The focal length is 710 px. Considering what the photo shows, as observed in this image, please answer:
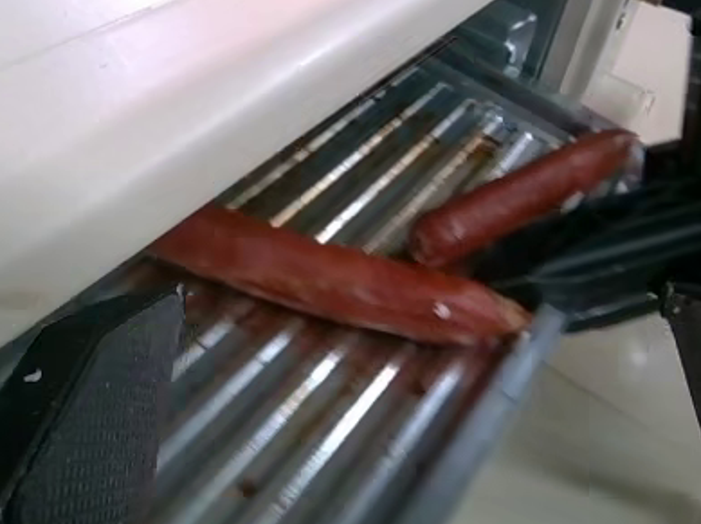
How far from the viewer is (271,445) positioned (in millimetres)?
164

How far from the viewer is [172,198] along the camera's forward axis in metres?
0.082

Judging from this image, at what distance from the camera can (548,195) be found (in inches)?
7.80

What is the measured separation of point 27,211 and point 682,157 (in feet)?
0.607

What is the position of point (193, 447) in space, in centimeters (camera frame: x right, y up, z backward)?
(-3.5, -4.2, -16.2)

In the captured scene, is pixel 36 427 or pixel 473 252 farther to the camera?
pixel 473 252

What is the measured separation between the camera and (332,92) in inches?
4.02

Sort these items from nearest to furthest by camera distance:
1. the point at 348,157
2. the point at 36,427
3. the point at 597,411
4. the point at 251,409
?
the point at 36,427
the point at 251,409
the point at 348,157
the point at 597,411

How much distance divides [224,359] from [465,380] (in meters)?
0.060

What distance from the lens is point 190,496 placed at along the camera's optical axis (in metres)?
0.155

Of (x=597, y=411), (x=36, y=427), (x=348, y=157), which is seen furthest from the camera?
(x=597, y=411)

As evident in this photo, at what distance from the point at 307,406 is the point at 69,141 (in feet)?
0.349

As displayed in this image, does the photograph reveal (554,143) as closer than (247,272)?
No

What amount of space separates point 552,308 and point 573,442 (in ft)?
0.342

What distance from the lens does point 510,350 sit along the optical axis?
18.3 cm

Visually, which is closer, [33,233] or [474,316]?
[33,233]

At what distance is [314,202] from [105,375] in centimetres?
13.7

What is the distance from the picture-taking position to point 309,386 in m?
0.175

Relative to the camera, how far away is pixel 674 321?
0.334ft

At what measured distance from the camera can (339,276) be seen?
0.177m

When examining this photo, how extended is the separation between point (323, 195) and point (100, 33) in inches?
4.82

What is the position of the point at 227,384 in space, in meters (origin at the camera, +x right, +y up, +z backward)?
(-0.029, -0.030, -0.172)

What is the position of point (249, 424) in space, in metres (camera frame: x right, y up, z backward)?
(-0.023, -0.038, -0.167)
